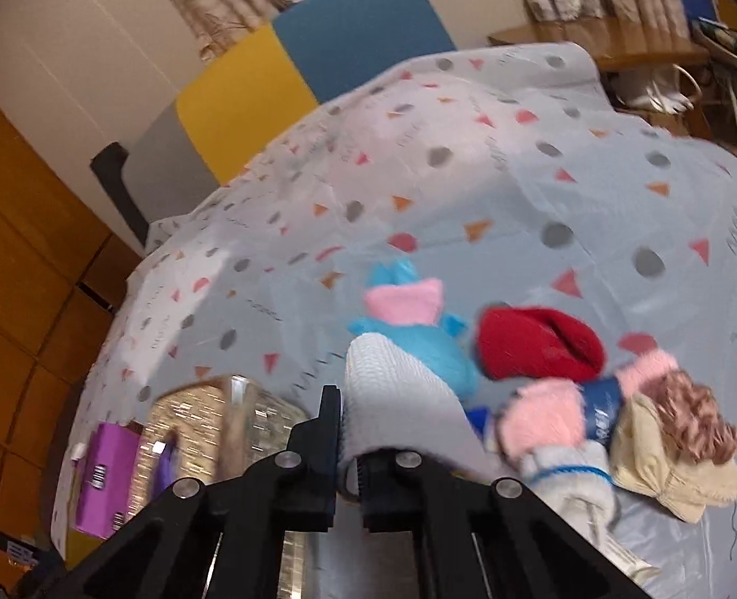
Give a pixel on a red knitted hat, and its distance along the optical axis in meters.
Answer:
(540, 342), 0.191 meters

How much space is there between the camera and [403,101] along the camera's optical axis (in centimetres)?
47.7

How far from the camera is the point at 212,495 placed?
2.47 inches

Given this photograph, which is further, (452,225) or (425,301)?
(452,225)

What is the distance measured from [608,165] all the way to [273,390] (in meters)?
0.447

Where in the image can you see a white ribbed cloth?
(396,392)

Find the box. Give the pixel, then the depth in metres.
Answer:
(103,478), 0.164 metres

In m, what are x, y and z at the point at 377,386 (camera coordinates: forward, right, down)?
(0.114, 0.003, 0.031)

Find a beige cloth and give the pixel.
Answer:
(673, 474)

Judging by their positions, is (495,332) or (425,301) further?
(425,301)

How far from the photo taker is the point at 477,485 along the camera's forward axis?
7.0 cm

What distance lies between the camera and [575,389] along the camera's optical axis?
159 millimetres

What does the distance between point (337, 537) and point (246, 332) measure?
27.2 centimetres

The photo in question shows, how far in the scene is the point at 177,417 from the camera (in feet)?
0.637

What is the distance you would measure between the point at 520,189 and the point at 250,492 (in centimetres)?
33.2

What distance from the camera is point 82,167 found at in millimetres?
988

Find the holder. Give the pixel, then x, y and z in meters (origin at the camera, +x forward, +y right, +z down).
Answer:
(203, 426), at (0.179, -0.105, 0.081)

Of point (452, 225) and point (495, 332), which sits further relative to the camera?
point (452, 225)

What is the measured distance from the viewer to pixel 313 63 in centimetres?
65.4

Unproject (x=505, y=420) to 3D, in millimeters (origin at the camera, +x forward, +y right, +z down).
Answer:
(174, 83, 71)

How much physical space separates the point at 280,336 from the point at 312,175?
1.151ft

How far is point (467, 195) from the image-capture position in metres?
0.324
